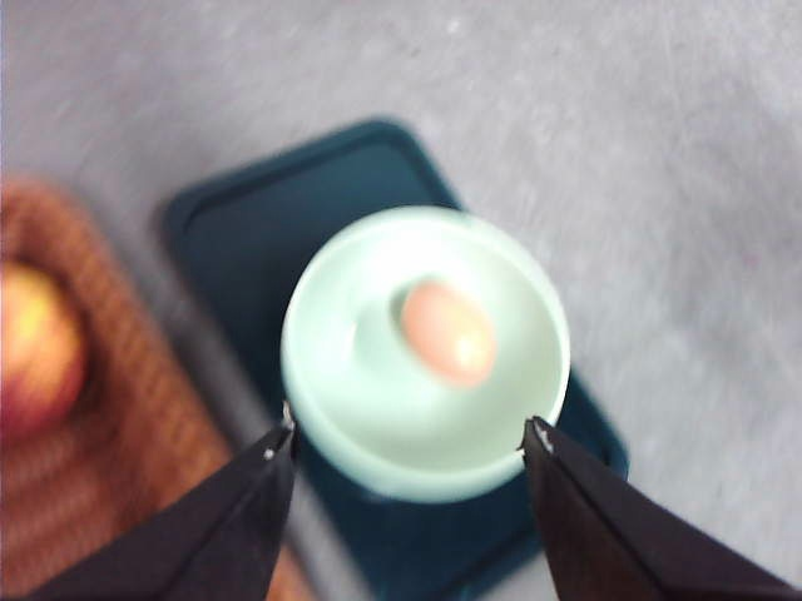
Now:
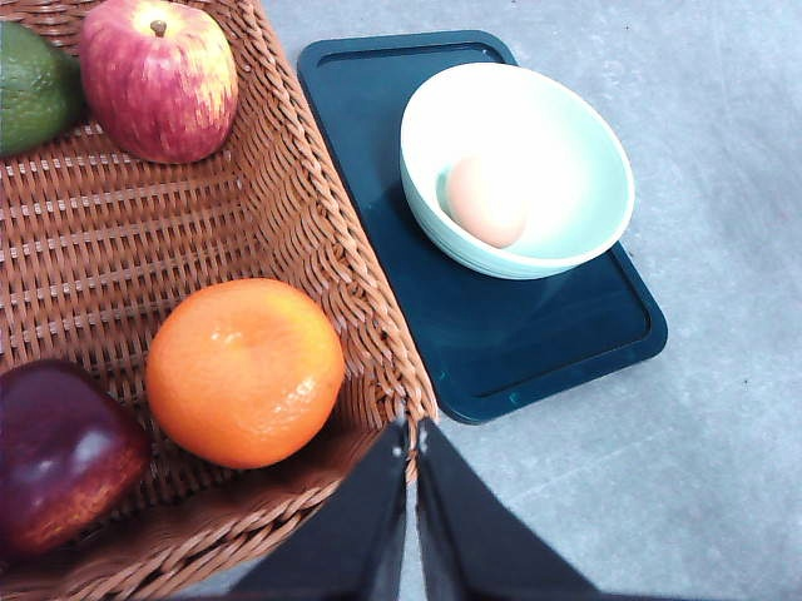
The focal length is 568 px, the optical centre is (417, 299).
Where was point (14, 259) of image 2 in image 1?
out of view
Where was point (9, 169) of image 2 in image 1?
out of view
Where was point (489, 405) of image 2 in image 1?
out of view
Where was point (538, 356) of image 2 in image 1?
[488, 532]
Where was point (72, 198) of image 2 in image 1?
out of view
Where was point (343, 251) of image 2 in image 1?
hidden
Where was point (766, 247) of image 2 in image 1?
[735, 309]
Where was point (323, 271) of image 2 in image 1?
hidden
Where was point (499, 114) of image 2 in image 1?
[408, 255]
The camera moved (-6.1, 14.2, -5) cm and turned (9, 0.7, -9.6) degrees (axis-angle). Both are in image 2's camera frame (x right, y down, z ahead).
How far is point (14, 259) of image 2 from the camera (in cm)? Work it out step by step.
In image 1: out of view, so can't triangulate
Depth ≈ 26.4 cm
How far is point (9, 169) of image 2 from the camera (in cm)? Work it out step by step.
In image 1: out of view, so can't triangulate
Depth ≈ 28.3 cm
